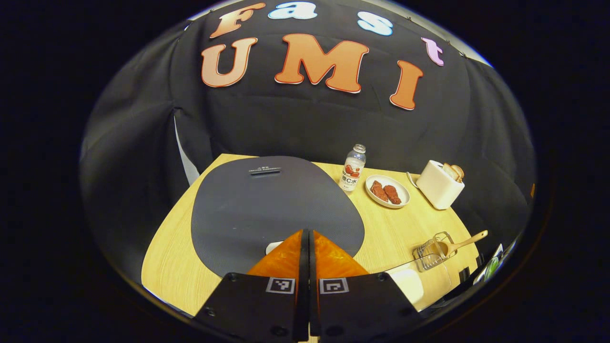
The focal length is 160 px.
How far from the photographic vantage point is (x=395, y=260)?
0.919 feet

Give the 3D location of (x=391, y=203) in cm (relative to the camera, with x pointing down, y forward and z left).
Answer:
(12.7, 49.1, -32.1)

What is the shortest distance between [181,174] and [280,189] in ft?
3.185

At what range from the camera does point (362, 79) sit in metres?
0.492

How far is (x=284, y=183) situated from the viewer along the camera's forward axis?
22.8cm

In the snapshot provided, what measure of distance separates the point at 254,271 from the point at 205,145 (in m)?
0.975

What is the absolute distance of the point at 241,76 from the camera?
1.642ft

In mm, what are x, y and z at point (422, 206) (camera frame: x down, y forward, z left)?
(157, 483, -493)

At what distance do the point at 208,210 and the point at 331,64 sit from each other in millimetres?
668

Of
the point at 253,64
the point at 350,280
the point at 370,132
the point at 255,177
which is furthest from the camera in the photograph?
the point at 370,132

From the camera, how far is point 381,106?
562 mm

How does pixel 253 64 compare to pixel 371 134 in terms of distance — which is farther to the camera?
pixel 371 134

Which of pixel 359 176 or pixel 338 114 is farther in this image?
pixel 338 114

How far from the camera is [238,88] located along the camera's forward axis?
0.540 metres

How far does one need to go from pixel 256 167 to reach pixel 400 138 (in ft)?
2.366

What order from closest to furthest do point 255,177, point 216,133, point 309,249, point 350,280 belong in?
point 350,280, point 309,249, point 255,177, point 216,133

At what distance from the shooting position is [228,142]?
2.404 feet

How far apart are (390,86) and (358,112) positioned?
220 mm

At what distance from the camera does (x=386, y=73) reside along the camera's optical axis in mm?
455

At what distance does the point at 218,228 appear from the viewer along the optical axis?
5.62 inches

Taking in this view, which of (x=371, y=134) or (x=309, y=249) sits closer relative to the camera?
(x=309, y=249)

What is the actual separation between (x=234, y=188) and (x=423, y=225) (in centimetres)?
58.5

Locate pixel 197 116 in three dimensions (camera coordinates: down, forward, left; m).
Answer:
(-0.370, 0.656, 0.622)
